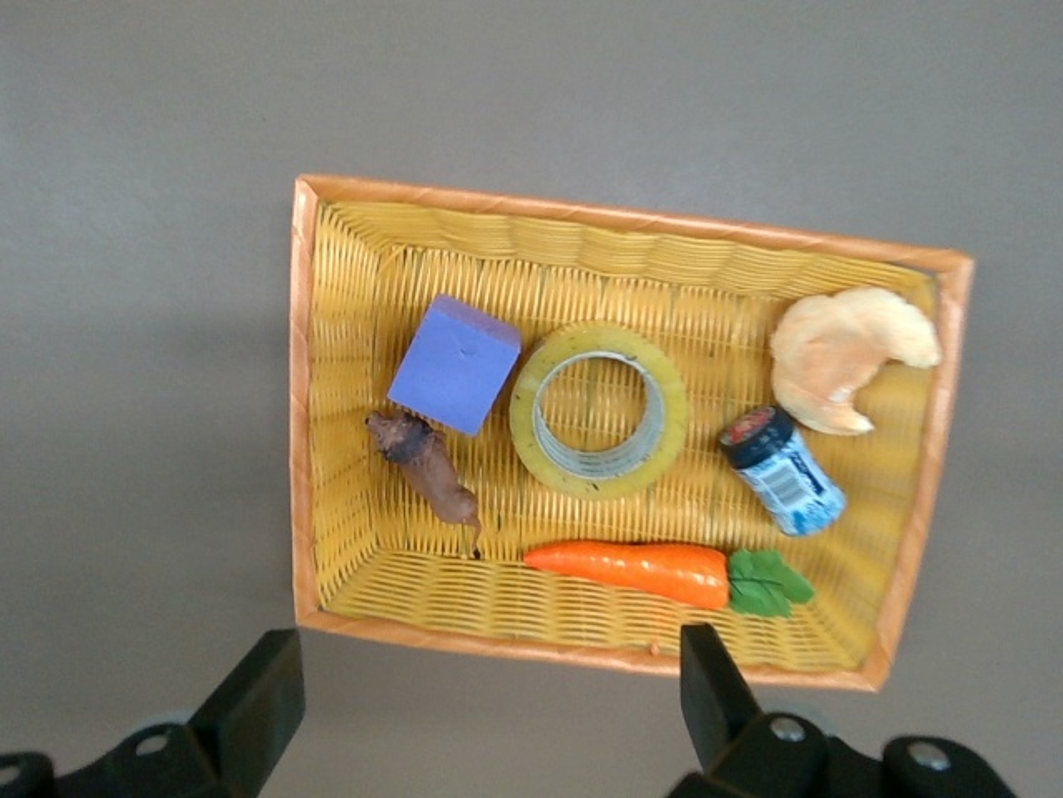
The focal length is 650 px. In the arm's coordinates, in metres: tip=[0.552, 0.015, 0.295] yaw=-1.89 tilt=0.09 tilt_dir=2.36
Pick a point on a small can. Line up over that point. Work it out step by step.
Small can: pixel (783, 471)
Going straight down, the gripper lands at: (529, 422)
Offset right in the picture ≈ 0.162 m
Offset up in the picture ≈ -0.034 m
Picture right, in the arm's axes = (cos(yaw), sin(yaw)) = (cos(-1.89), sin(-1.89)) = (-0.314, -0.949)
Picture up, in the arm's axes = (-sin(yaw), cos(yaw)) = (0.949, -0.314)
Move = offset right · picture right + offset up · picture up = 0.162 · (-0.314, -0.949) + (-0.034) · (0.949, -0.314) = (-0.083, -0.143) m
Goal = tip + move = (0.552, 0.015) + (-0.083, -0.143) = (0.469, -0.128) m
Length of the move = √((-0.083)² + (-0.143)²) = 0.165 m
Lined up before moving (within 0.02 m)? 0.165 ≥ 0.02, so no
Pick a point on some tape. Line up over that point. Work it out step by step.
Tape: pixel (598, 411)
Going straight down, the gripper lands at: (529, 422)
Offset right in the picture ≈ 0.046 m
Offset up in the picture ≈ -0.004 m
Picture right, in the arm's axes = (cos(yaw), sin(yaw)) = (cos(-1.89), sin(-1.89)) = (-0.314, -0.949)
Picture up, in the arm's axes = (-sin(yaw), cos(yaw)) = (0.949, -0.314)
Move = offset right · picture right + offset up · picture up = 0.046 · (-0.314, -0.949) + (-0.004) · (0.949, -0.314) = (-0.018, -0.042) m
Goal = tip + move = (0.552, 0.015) + (-0.018, -0.042) = (0.534, -0.027) m
Length of the move = √((-0.018)² + (-0.042)²) = 0.046 m
Lined up before moving (within 0.02 m)? 0.046 ≥ 0.02, so no
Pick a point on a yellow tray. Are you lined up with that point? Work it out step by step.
Yellow tray: pixel (342, 551)
Going straight down, the gripper lands at: (529, 422)
Offset right in the picture ≈ -0.128 m
Offset up in the picture ≈ -0.092 m
Picture right, in the arm's axes = (cos(yaw), sin(yaw)) = (cos(-1.89), sin(-1.89)) = (-0.314, -0.949)
Picture up, in the arm's axes = (-sin(yaw), cos(yaw)) = (0.949, -0.314)
Move = offset right · picture right + offset up · picture up = -0.128 · (-0.314, -0.949) + (-0.092) · (0.949, -0.314) = (-0.047, 0.150) m
Goal = tip + move = (0.552, 0.015) + (-0.047, 0.150) = (0.505, 0.165) m
Length of the move = √((-0.047)² + 0.150²) = 0.157 m
Lined up (within 0.02 m)? 0.157 ≥ 0.02, so no
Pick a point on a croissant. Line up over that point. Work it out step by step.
Croissant: pixel (847, 354)
Going straight down, the gripper lands at: (529, 422)
Offset right in the picture ≈ 0.192 m
Offset up in the picture ≈ 0.043 m
Picture right, in the arm's axes = (cos(yaw), sin(yaw)) = (cos(-1.89), sin(-1.89)) = (-0.314, -0.949)
Picture up, in the arm's axes = (-sin(yaw), cos(yaw)) = (0.949, -0.314)
Move = offset right · picture right + offset up · picture up = 0.192 · (-0.314, -0.949) + 0.043 · (0.949, -0.314) = (-0.019, -0.196) m
Goal = tip + move = (0.552, 0.015) + (-0.019, -0.196) = (0.533, -0.181) m
Length of the move = √((-0.019)² + (-0.196)²) = 0.197 m
Lined up before moving (within 0.02 m)? 0.197 ≥ 0.02, so no
